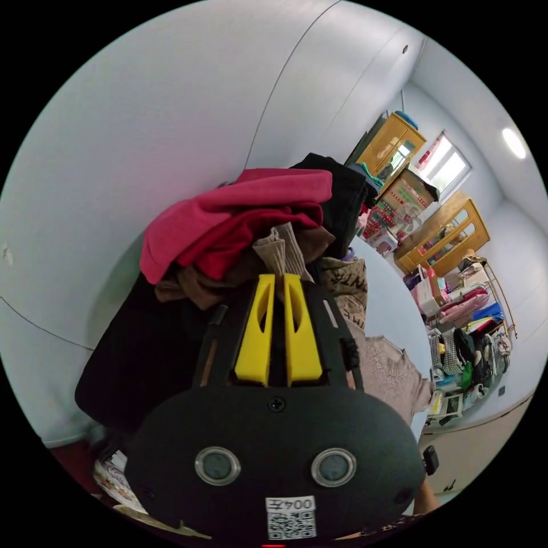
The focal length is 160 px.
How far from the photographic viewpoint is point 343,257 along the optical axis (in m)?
0.471
